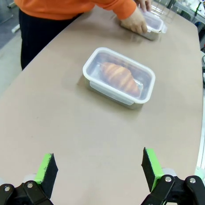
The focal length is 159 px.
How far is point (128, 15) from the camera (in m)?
0.499
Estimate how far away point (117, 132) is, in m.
0.407
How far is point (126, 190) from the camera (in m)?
0.346
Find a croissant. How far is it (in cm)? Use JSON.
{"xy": [120, 77], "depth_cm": 44.4}
